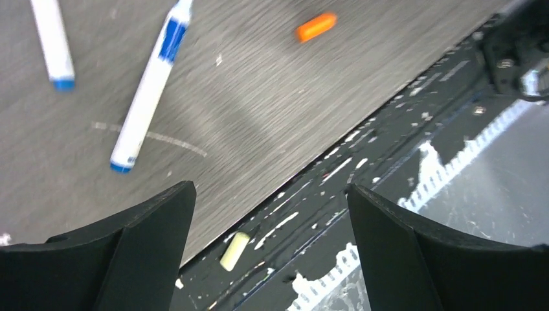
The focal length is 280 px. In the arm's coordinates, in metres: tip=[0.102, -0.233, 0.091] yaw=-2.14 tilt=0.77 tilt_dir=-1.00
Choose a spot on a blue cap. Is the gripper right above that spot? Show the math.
Blue cap: pixel (63, 84)
Where the gripper would land: (232, 161)
Offset right in the picture ≈ -0.106 m
Offset up in the picture ≈ 0.058 m
Picture right, in the arm's axes = (cos(yaw), sin(yaw)) = (cos(-2.14), sin(-2.14)) = (-0.539, -0.842)
Picture up, in the arm's axes = (-sin(yaw), cos(yaw)) = (0.842, -0.539)
Move = offset right * picture right + offset up * picture up = -0.106 * (-0.539, -0.842) + 0.058 * (0.842, -0.539) = (0.106, 0.058) m
Target = tip + move = (0.102, -0.233) + (0.106, 0.058) = (0.208, -0.175) m
Distance to move = sqrt(0.106^2 + 0.058^2) = 0.121 m
Lined up (within 0.02 m)? 0.121 >= 0.02, so no
